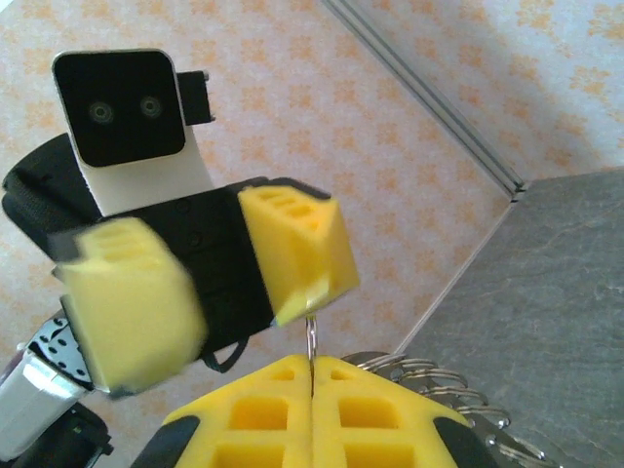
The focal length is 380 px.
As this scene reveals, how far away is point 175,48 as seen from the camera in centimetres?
70.7

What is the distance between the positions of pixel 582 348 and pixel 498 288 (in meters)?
0.19

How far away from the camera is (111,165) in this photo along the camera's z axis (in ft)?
0.51

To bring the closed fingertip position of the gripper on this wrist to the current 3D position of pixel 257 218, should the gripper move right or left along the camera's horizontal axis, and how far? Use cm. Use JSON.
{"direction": "left", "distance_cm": 2.2}

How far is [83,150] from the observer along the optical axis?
0.482 feet

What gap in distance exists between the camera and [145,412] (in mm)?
696

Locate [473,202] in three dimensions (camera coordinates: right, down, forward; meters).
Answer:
(0.350, -0.063, 0.845)

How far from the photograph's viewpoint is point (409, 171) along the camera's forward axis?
81.2 cm

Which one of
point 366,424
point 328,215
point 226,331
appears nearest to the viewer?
point 366,424

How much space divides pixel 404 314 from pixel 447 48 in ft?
1.74

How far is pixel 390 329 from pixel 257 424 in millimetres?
789

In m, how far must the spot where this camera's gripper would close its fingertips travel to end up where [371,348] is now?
0.76

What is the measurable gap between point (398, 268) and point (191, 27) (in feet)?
2.06

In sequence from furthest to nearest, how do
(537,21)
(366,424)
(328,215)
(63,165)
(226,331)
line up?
(537,21)
(63,165)
(226,331)
(328,215)
(366,424)

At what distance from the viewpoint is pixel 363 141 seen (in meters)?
0.79

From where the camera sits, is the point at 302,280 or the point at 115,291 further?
the point at 302,280

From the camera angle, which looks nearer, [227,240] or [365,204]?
[227,240]

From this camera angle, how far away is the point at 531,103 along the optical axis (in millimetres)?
640

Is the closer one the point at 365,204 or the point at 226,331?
the point at 226,331

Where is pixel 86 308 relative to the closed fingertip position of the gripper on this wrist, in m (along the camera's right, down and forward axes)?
(-0.058, -0.016, 0.001)

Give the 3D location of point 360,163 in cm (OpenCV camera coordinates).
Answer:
(9.2, -14.0, 79.0)

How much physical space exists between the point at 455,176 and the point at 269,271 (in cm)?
77.0

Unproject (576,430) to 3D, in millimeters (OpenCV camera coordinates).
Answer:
(267, 205, 387)

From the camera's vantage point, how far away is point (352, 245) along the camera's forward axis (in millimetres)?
796

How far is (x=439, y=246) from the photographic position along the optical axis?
2.741ft

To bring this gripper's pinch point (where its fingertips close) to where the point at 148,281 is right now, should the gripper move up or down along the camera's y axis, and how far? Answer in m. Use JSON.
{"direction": "up", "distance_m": 0.023}

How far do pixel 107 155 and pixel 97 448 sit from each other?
1.367 feet
